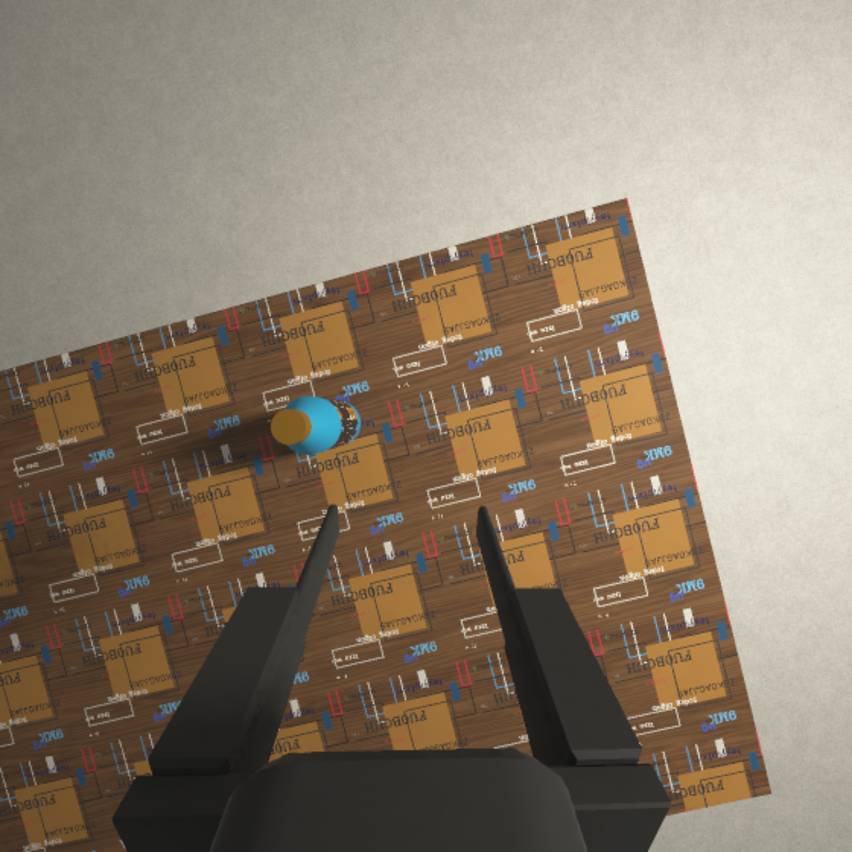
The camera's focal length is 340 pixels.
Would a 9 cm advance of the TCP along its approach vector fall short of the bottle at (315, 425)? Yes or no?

Yes.

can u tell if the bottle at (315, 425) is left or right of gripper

Left.

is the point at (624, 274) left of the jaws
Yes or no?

No.

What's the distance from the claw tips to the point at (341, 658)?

Approximately 40.0 cm.

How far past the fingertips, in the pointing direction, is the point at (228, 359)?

Approximately 31.6 cm.

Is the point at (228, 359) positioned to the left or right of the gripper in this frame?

Left.

